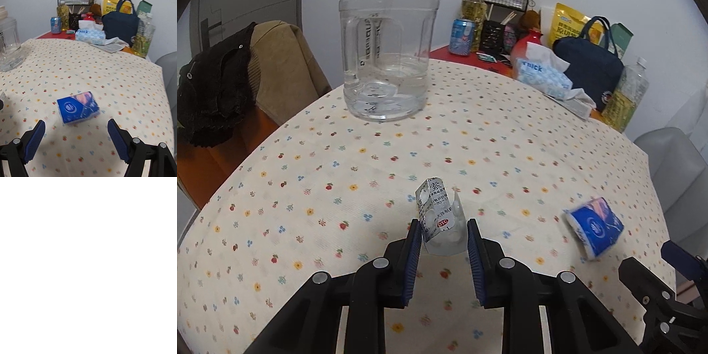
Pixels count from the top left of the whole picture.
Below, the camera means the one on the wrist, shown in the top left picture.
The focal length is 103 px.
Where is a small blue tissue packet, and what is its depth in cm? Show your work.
Pixel: (78, 107)
Opposite edges: (59, 112), (96, 102)
Size in the image = sqrt((96 - 59)^2 + (112 - 102)^2) = 38 px
Actual size: about 7.3 cm
Distance = focal length * actual size / size in the image = 103 * 7.3 / 38 = 19.8 cm
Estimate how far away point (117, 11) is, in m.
0.387
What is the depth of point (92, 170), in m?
0.129
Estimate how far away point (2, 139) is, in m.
0.151
